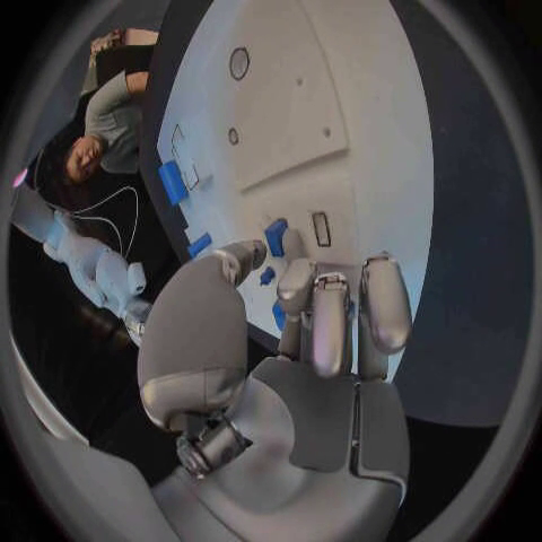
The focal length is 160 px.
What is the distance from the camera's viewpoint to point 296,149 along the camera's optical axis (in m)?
0.090

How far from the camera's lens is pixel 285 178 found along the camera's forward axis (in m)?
0.114

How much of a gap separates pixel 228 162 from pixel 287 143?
72 millimetres

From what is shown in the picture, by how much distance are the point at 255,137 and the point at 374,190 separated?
3.59 inches

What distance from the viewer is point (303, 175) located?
104 mm

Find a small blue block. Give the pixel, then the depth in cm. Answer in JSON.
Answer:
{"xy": [274, 236], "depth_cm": 12.1}

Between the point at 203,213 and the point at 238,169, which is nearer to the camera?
the point at 238,169

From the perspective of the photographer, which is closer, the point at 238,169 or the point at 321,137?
the point at 321,137

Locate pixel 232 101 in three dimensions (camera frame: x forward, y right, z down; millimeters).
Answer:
(95, -34, -113)

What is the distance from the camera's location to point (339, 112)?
6.6 cm

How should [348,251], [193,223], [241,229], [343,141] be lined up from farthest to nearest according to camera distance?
[193,223]
[241,229]
[348,251]
[343,141]

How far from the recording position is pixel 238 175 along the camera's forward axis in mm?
133

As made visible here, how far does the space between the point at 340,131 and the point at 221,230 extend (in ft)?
0.585

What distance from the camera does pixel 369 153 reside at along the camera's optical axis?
0.070m

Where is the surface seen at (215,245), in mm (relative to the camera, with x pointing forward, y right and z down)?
(241, -96, -33)

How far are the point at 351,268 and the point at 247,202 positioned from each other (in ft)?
0.363

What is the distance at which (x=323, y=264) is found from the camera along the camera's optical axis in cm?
12.8

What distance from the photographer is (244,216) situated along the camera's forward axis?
0.534 feet
